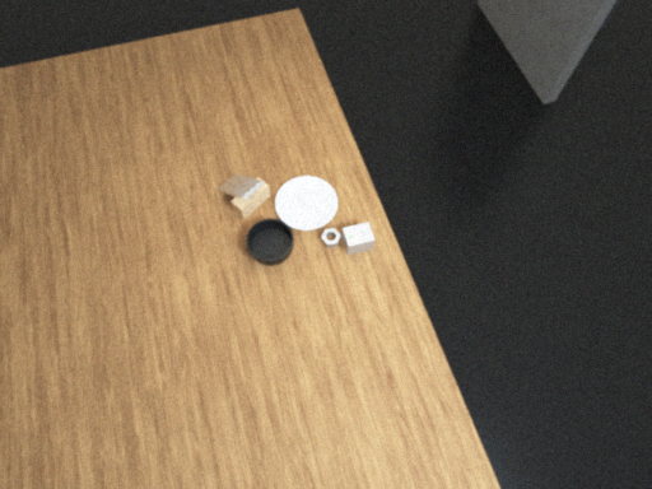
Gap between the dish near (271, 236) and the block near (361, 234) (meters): 0.111 m
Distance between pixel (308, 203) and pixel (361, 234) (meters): 0.166 m
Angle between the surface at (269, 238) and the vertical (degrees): 90 deg
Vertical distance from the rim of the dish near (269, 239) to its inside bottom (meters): 0.033 m
